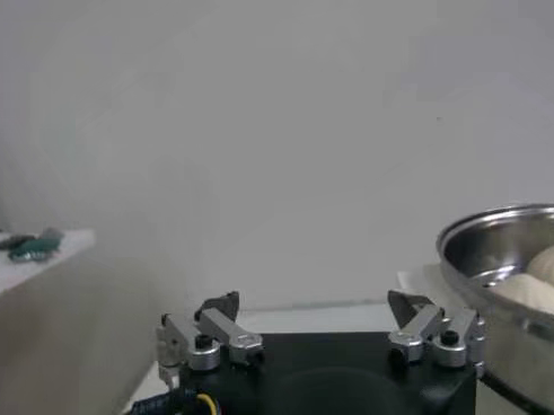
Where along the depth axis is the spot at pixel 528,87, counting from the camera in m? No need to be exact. The camera's distance to the spot at pixel 528,87 comes out to 0.57m.
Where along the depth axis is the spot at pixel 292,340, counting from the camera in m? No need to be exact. The camera's distance to the spot at pixel 292,340 comes out to 0.18m.
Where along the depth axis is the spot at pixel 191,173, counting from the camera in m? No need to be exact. The camera's distance to the spot at pixel 191,173 comes out to 0.66m.
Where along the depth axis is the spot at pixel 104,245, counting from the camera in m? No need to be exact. The camera's distance to the spot at pixel 104,245 comes out to 0.71m.
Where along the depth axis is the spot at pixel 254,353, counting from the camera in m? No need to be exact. The camera's distance to the spot at pixel 254,353 comes out to 0.16m.
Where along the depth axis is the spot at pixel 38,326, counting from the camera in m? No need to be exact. The camera's distance to the spot at pixel 38,326 comes out to 0.77m.
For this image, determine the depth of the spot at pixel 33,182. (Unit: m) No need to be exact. The depth of the spot at pixel 33,182 is 0.69m.
